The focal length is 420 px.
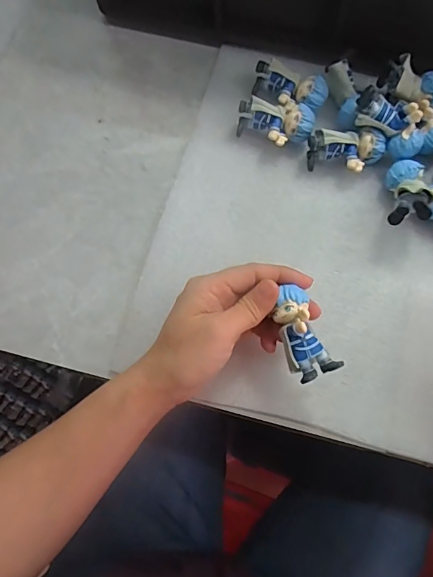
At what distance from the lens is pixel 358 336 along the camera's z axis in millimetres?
321

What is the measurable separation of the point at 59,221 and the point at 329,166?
23.2cm

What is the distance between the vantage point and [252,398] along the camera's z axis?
303 mm

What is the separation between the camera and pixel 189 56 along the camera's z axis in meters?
0.402

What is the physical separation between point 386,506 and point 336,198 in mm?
351

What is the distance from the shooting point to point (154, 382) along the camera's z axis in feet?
0.851

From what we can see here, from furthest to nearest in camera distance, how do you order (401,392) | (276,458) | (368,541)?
(276,458), (368,541), (401,392)

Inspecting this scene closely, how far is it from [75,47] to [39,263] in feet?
0.720

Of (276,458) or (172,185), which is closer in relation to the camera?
(172,185)

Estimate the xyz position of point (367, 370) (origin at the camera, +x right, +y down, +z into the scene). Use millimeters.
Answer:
(111, 60, 312)

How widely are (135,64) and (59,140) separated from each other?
10.5 cm

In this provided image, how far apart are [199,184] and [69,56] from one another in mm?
190

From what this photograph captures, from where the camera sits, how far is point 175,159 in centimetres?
36.2

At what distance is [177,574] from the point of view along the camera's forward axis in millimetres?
347

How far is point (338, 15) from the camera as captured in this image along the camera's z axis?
34.6 centimetres

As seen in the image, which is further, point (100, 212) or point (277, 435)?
point (277, 435)

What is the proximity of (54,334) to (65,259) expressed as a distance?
62mm

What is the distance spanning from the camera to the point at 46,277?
1.103 ft

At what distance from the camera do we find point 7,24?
0.415m

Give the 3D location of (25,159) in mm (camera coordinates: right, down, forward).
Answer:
(-167, -113, 370)

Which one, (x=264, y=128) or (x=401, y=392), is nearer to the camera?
(x=401, y=392)

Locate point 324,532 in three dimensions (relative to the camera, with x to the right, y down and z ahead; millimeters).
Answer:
(120, 272, 473)

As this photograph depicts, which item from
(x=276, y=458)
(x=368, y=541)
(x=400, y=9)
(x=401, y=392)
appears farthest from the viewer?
(x=276, y=458)
